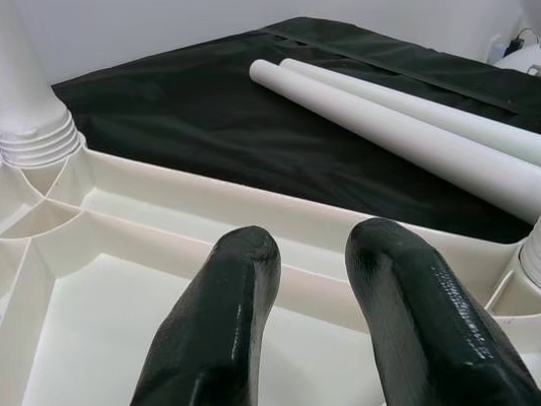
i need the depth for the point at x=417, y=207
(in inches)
Approximately 12.2 inches
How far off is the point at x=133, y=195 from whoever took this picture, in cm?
Approximately 29.1 centimeters
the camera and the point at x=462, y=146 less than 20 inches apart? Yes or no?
Yes
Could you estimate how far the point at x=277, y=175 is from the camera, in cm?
Approximately 34.1 centimeters
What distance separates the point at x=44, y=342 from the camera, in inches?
Approximately 8.2 inches
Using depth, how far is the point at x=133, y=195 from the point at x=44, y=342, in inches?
Approximately 4.5 inches
